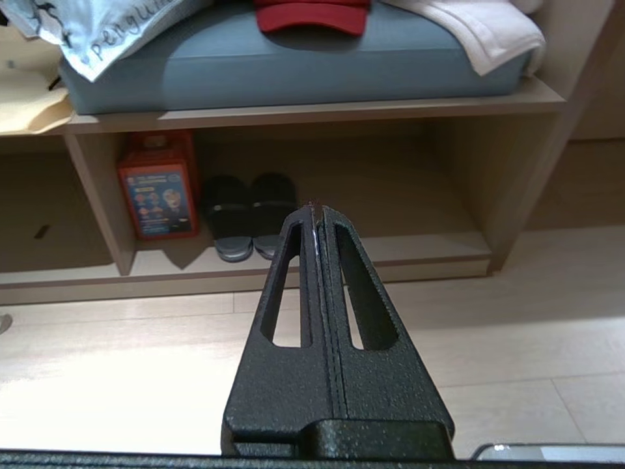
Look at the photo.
Input: Which is closer: the surface at (159,23), the surface at (545,283)?
Output: The surface at (159,23)
Input: Is the surface at (621,68) more distant from the camera than 3 metres? Write 1 for yes and 0 for no.
Output: 0
Input: How far apart are the surface at (219,152) and the surface at (405,300) in real space, point to point? (Unit: m) Roughly is fine.
Output: 0.64 metres
